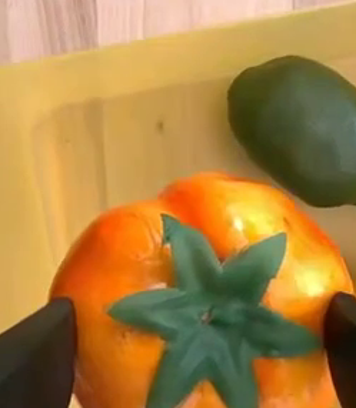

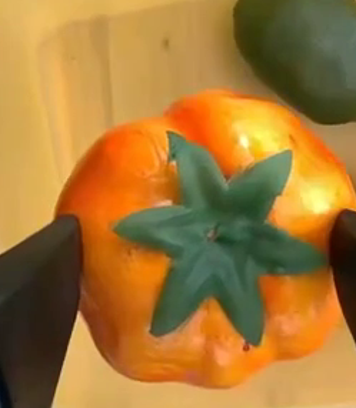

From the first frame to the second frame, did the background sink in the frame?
no
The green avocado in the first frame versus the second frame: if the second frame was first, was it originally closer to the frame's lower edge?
no
